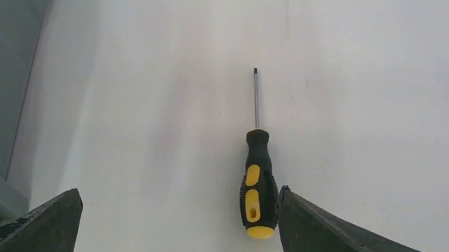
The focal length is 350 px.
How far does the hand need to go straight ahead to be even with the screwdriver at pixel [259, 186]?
Roughly 52 millimetres ahead of the tips.
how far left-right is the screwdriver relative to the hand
Estimate: 54 millimetres right.
